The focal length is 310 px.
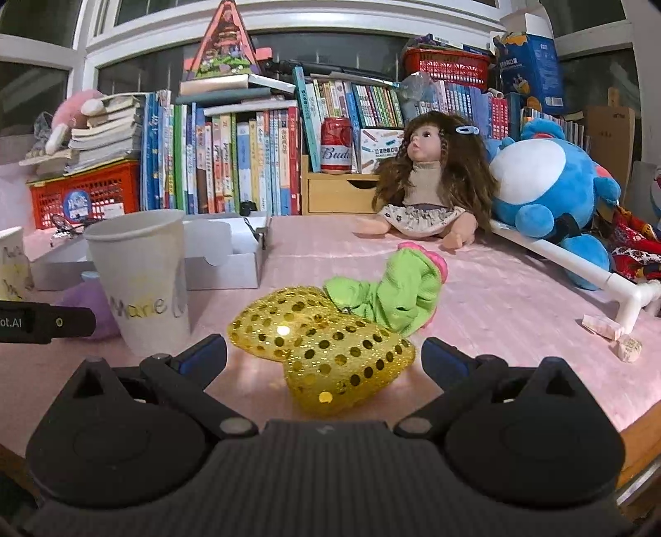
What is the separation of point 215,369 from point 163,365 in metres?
0.036

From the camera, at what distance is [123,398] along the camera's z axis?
0.184 ft

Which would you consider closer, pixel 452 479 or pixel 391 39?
pixel 452 479

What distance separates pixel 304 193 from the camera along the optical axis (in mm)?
612

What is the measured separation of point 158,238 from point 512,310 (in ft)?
0.942

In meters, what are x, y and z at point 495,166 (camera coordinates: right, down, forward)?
(0.251, -0.146, 0.394)

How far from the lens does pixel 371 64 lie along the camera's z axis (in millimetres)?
766

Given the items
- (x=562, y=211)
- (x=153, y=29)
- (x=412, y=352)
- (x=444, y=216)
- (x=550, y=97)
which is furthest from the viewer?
(x=153, y=29)

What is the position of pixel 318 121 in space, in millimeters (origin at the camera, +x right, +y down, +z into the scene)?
(-20, -306, 612)

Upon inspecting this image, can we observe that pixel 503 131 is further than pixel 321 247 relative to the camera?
Yes

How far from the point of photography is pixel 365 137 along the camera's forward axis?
0.583 meters

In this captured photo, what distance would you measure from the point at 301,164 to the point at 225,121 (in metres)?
0.194

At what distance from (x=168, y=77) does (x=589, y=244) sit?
111.1cm

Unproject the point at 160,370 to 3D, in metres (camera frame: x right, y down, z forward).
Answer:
(-0.048, 0.030, 0.075)

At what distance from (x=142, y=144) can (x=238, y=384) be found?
0.610 meters

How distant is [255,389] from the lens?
163 millimetres

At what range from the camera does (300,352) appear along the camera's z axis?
14.8cm

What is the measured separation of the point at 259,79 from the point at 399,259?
1.832ft

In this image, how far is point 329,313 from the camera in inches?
7.50

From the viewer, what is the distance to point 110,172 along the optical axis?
1.722ft

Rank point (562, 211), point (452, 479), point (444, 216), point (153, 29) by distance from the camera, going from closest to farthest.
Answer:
point (452, 479), point (562, 211), point (444, 216), point (153, 29)

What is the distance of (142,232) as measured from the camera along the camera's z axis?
0.149 metres
